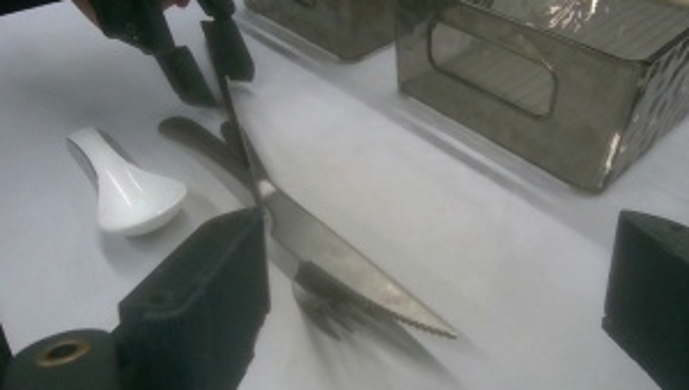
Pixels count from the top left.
| distance from camera to the spot at (132, 136) | 32.1 centimetres. |
| distance from camera to the spot at (44, 285) | 24.1 centimetres. |
| distance from camera to the spot at (324, 303) | 21.7 centimetres. |
| distance from camera to the spot at (40, 189) | 29.2 centimetres. |
